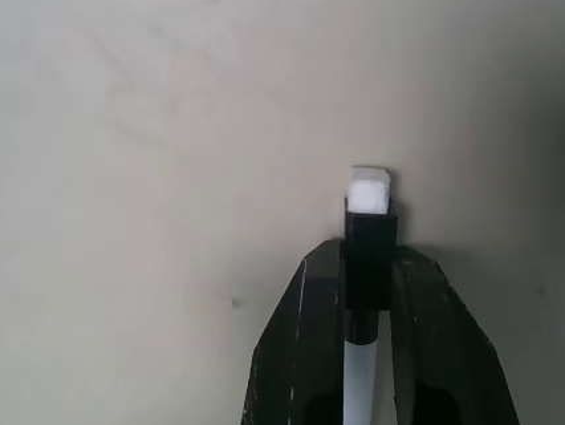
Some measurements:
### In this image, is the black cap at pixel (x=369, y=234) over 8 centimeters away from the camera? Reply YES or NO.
YES

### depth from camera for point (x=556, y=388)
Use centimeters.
around 13.3 centimeters

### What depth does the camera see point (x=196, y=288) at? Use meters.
around 0.131 meters

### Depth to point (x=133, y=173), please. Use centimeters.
around 12.2 centimeters

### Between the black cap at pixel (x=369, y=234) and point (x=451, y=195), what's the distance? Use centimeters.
around 2.2 centimeters

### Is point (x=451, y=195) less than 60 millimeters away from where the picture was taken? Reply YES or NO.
NO

